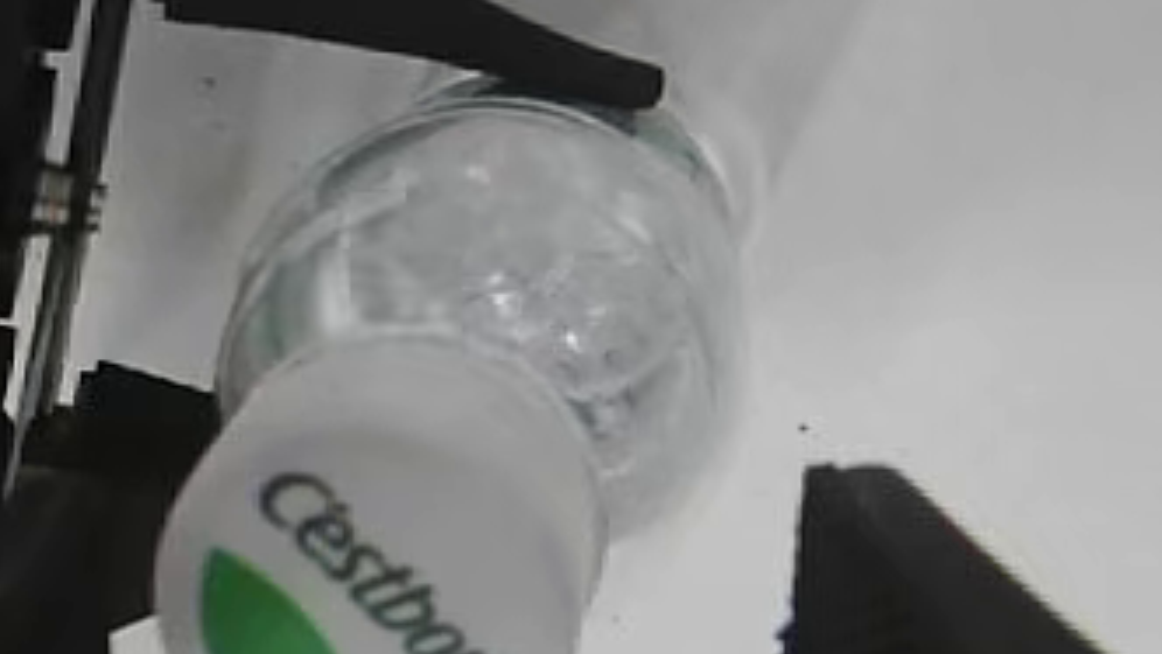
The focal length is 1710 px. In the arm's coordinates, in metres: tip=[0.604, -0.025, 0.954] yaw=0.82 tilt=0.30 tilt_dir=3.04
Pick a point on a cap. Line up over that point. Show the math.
Cap: pixel (376, 568)
Spot straight below the gripper: (453, 600)
Offset right in the picture ≈ -0.006 m
Offset up in the picture ≈ 0.002 m
Picture right, in the arm's axes = (cos(yaw), sin(yaw)) = (cos(0.82), sin(0.82)) = (0.682, 0.731)
Picture up, in the arm's axes = (-sin(yaw), cos(yaw)) = (-0.731, 0.682)
Move = offset right × picture right + offset up × picture up = -0.006 × (0.682, 0.731) + 0.002 × (-0.731, 0.682) = (-0.006, -0.003) m
New position = tip + move = (0.604, -0.025) + (-0.006, -0.003) = (0.598, -0.028) m
Distance to move = √((-0.006)² + (-0.003)²) = 0.007 m
Already lined up (within 0.02 m)? 0.007 < 0.02, so yes
